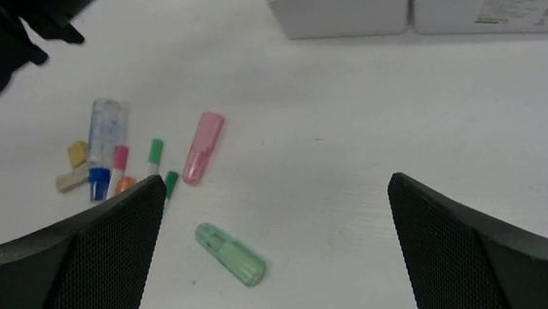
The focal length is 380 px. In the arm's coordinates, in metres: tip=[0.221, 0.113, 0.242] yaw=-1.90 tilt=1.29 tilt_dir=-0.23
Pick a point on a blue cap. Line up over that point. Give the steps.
Blue cap: at (99, 176)
Where the gripper would land: (357, 240)
Offset right in the picture ≈ -0.288 m
Offset up in the picture ≈ 0.077 m
Picture right, in the arm's axes = (cos(yaw), sin(yaw)) = (cos(-1.90), sin(-1.90)) = (-0.323, -0.946)
Picture up, in the arm's axes = (-sin(yaw), cos(yaw)) = (0.946, -0.323)
Move = offset right × picture right + offset up × picture up = -0.288 × (-0.323, -0.946) + 0.077 × (0.946, -0.323) = (0.166, 0.248) m
Target = tip + move = (0.221, 0.113) + (0.166, 0.248) = (0.387, 0.361) m
Distance to move = √(0.166² + 0.248²) = 0.298 m
Lined up to begin with (within 0.02 m)? 0.298 ≥ 0.02, so no
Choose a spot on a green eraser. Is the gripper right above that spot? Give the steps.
Green eraser: at (231, 251)
Where the gripper would land: (357, 240)
Offset right in the picture ≈ -0.123 m
Offset up in the picture ≈ -0.008 m
Picture right, in the arm's axes = (cos(yaw), sin(yaw)) = (cos(-1.90), sin(-1.90)) = (-0.323, -0.946)
Picture up, in the arm's axes = (-sin(yaw), cos(yaw)) = (0.946, -0.323)
Move = offset right × picture right + offset up × picture up = -0.123 × (-0.323, -0.946) + (-0.008) × (0.946, -0.323) = (0.032, 0.119) m
Target = tip + move = (0.221, 0.113) + (0.032, 0.119) = (0.253, 0.232) m
Distance to move = √(0.032² + 0.119²) = 0.123 m
Lined up (within 0.02 m)? 0.123 ≥ 0.02, so no
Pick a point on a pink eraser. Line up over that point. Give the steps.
Pink eraser: at (202, 146)
Where the gripper would land: (357, 240)
Offset right in the picture ≈ -0.163 m
Offset up in the picture ≈ 0.105 m
Picture right, in the arm's axes = (cos(yaw), sin(yaw)) = (cos(-1.90), sin(-1.90)) = (-0.323, -0.946)
Picture up, in the arm's axes = (-sin(yaw), cos(yaw)) = (0.946, -0.323)
Move = offset right × picture right + offset up × picture up = -0.163 × (-0.323, -0.946) + 0.105 × (0.946, -0.323) = (0.152, 0.120) m
Target = tip + move = (0.221, 0.113) + (0.152, 0.120) = (0.373, 0.233) m
Distance to move = √(0.152² + 0.120²) = 0.194 m
Lined up to begin with (within 0.02 m)? 0.194 ≥ 0.02, so no
